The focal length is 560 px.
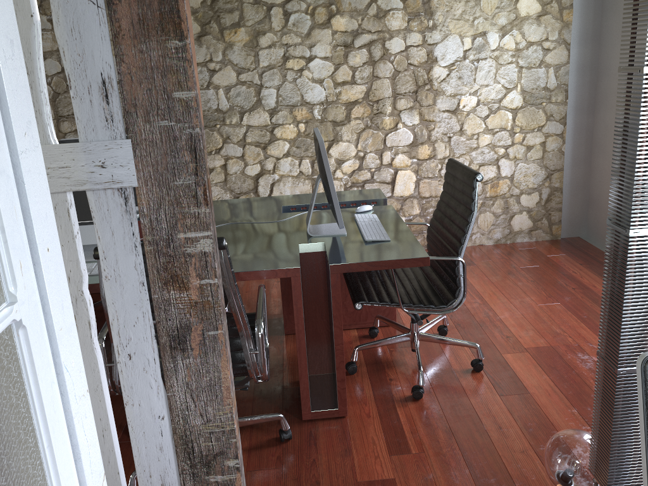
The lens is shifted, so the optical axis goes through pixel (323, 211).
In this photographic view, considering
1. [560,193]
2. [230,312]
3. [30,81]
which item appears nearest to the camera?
[30,81]

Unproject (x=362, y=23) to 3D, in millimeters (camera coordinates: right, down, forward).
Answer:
(279, -1375, 4086)

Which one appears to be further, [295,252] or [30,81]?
[295,252]

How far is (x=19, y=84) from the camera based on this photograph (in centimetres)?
102

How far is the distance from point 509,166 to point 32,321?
399 centimetres

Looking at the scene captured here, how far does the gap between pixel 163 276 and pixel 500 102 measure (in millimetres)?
3498

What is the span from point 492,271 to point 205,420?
291 centimetres

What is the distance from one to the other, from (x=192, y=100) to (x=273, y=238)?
4.61ft

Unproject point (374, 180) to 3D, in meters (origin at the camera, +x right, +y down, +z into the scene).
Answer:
(0.40, -0.25, 4.40)

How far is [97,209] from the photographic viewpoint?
1.42 metres

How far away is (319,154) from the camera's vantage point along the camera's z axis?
2.48 meters

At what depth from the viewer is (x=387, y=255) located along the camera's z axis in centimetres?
238

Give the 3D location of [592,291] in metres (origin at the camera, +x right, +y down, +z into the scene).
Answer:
(1.74, 0.52, 3.63)

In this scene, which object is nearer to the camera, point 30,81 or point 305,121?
point 30,81

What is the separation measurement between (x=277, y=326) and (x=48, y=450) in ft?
7.81

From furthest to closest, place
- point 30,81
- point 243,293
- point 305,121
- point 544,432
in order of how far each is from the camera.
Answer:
1. point 305,121
2. point 243,293
3. point 544,432
4. point 30,81

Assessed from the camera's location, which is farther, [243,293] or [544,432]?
[243,293]

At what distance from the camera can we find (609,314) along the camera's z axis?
5.04ft

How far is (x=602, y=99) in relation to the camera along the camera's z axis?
427 cm

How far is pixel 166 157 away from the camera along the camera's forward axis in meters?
1.39

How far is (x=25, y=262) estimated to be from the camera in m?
1.01

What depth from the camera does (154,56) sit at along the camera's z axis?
4.35ft

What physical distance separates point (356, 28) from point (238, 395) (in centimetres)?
270
